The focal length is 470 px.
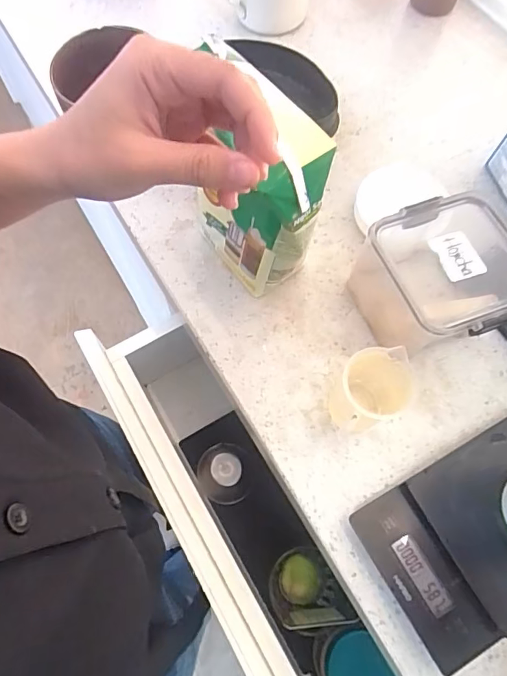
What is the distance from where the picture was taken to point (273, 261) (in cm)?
40.6

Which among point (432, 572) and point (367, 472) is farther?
point (367, 472)

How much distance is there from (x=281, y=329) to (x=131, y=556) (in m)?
0.255

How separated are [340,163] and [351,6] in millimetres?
249

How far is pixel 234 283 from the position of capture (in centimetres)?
46.5

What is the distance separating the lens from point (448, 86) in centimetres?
56.8

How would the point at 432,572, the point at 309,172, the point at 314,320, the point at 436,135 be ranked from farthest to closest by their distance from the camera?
1. the point at 436,135
2. the point at 314,320
3. the point at 432,572
4. the point at 309,172

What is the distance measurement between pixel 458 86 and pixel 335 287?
12.25 inches

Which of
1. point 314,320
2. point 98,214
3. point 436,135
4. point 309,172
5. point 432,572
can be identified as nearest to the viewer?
point 309,172

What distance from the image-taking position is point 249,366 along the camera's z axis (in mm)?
434

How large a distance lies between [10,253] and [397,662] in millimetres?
1369

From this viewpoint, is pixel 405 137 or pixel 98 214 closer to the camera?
pixel 405 137

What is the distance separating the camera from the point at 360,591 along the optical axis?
0.372 metres

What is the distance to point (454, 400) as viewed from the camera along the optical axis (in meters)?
0.432

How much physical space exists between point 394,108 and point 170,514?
20.28 inches

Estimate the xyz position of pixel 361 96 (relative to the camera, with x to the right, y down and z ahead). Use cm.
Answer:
(12.7, -28.6, 56.0)

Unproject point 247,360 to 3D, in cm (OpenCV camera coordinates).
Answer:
(-0.6, 2.0, 43.6)

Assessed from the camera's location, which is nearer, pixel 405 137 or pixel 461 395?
pixel 461 395

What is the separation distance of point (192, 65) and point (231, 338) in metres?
0.280

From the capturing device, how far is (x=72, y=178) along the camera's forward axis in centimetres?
21.5

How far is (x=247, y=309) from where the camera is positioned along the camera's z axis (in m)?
0.456

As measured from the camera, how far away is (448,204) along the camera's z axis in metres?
0.396

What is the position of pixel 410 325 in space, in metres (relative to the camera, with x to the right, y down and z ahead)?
(0.145, -0.012, 0.447)
